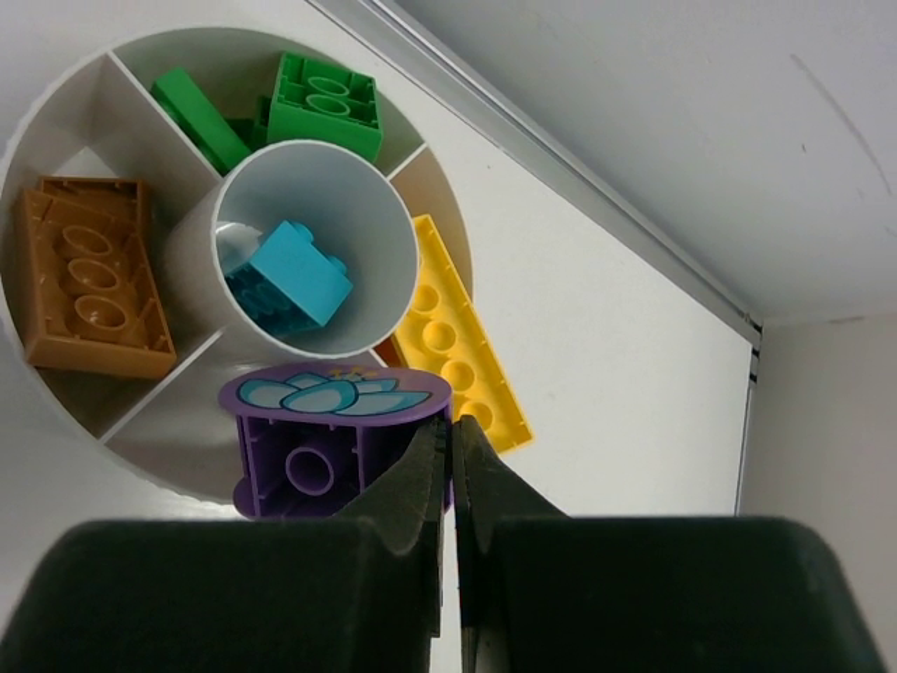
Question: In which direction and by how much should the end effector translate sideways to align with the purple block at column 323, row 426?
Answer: left 0.030 m

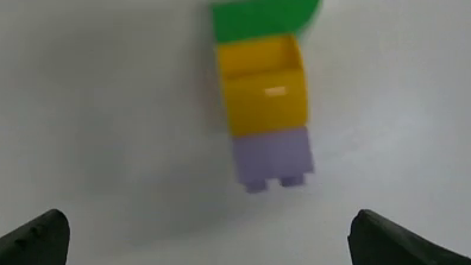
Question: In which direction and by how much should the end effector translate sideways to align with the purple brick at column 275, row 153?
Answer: right 0.027 m

